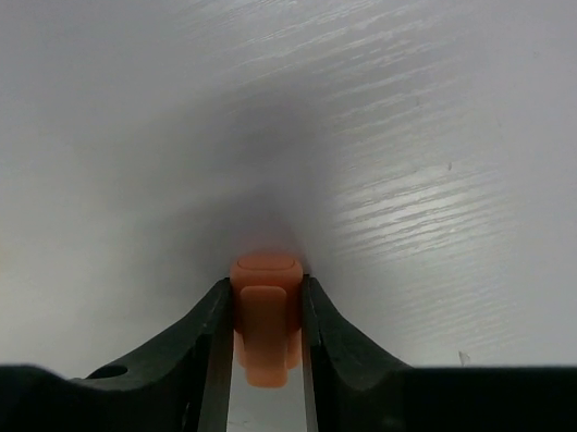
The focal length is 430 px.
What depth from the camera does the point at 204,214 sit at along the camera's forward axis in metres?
0.142

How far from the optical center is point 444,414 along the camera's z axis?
3.2cm

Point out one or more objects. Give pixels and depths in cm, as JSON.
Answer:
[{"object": "small orange cap", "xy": [266, 317], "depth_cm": 13.6}]

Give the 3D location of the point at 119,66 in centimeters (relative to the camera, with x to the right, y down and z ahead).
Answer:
(-4.9, -4.3, 12.5)

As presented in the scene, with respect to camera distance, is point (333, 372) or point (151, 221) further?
point (151, 221)

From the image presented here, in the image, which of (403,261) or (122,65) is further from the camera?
(403,261)

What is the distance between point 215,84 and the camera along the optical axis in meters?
0.127

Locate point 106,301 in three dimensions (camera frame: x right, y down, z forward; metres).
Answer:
(-0.066, 0.031, 0.154)

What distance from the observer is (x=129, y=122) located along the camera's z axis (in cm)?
13.1

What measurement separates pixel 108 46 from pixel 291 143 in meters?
0.059

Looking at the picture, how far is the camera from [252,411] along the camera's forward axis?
0.574 ft

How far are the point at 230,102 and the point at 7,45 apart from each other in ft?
0.213

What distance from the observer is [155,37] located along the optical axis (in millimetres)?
122

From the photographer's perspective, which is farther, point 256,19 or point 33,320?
point 33,320

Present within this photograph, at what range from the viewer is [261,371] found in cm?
14.3

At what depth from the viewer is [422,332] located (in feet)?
0.527

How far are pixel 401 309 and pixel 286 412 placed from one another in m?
0.066

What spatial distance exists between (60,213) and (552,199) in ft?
0.533
